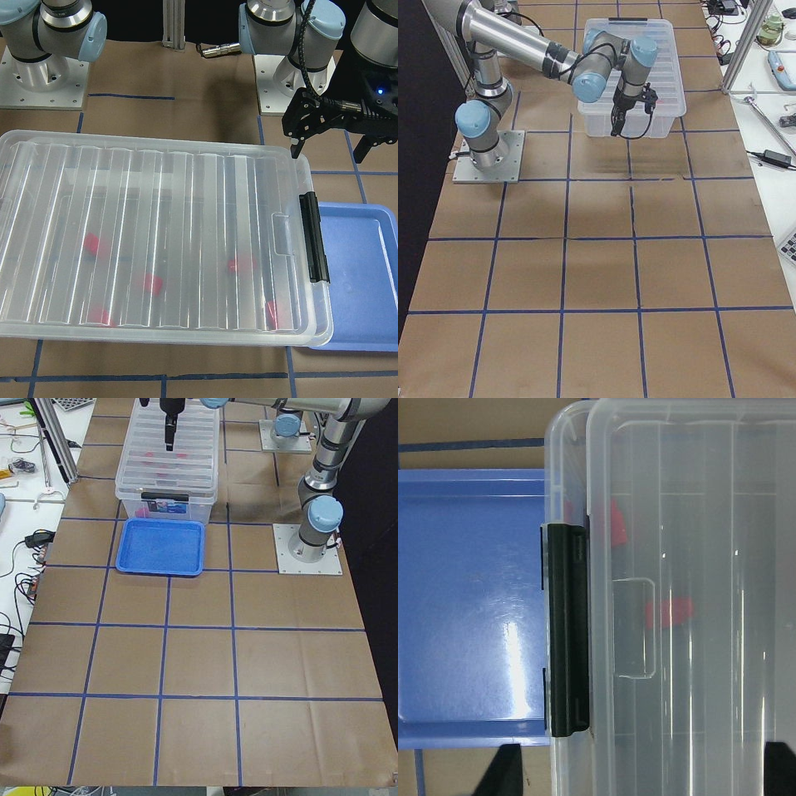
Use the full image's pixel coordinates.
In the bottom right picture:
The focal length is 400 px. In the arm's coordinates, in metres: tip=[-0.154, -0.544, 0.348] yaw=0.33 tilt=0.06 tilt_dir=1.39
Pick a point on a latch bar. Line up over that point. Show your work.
Latch bar: pixel (568, 628)
Spot straight below the gripper: (616, 635)
Offset right in the image ≈ -0.046 m
Offset up in the image ≈ 0.029 m
Image right, in the arm's axes = (cos(yaw), sin(yaw)) = (cos(0.33), sin(0.33)) = (0.946, 0.324)
Image up, in the arm's axes = (-sin(yaw), cos(yaw)) = (-0.324, 0.946)
Move = offset right * image right + offset up * image up = -0.046 * (0.946, 0.324) + 0.029 * (-0.324, 0.946) = (-0.053, 0.013) m
Target = tip + move = (-0.154, -0.544) + (-0.053, 0.013) = (-0.207, -0.531) m
Distance to move = sqrt((-0.053)^2 + 0.013^2) = 0.055 m
Lined up already (within 0.02 m)? 0.055 >= 0.02, so no
